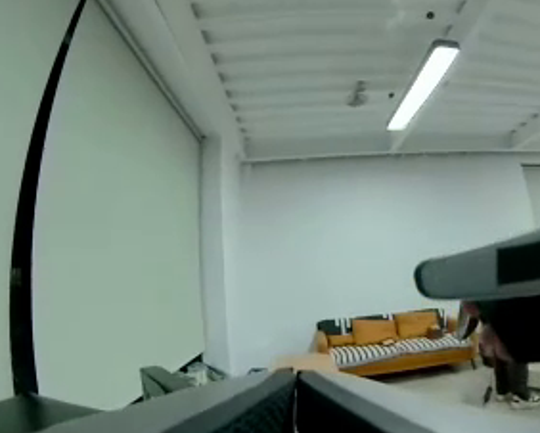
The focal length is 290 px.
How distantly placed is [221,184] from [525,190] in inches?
172.54

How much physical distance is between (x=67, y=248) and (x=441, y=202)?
4.02 meters

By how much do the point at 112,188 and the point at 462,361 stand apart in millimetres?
3532

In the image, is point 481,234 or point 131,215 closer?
point 131,215

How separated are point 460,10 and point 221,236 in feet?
8.93

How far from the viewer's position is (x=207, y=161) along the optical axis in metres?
2.84

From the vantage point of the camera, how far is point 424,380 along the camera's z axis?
2.56m

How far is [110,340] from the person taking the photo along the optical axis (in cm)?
124.0

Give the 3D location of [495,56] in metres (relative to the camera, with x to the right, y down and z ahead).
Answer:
(2.013, -1.484, 1.979)

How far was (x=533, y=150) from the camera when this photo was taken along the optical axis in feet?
11.16

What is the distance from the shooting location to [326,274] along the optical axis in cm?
350.4

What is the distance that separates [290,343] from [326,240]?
4.547ft

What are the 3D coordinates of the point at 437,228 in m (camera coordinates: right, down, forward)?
(2.227, 0.160, 3.460)

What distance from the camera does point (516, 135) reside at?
3262 millimetres

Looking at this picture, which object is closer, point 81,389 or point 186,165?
point 81,389

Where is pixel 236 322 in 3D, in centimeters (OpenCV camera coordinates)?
(-35.2, 108.5, 282.9)

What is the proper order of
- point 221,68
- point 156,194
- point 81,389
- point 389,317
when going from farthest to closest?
point 389,317, point 221,68, point 156,194, point 81,389

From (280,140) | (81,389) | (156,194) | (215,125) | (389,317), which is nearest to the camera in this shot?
(81,389)

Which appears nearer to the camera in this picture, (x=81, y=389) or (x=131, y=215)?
(x=81, y=389)

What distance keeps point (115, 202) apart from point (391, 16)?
2.20 m

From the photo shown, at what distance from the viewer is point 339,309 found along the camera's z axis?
3.41 metres

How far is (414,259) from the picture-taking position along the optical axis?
342.2 centimetres

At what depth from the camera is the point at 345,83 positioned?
8.454 feet
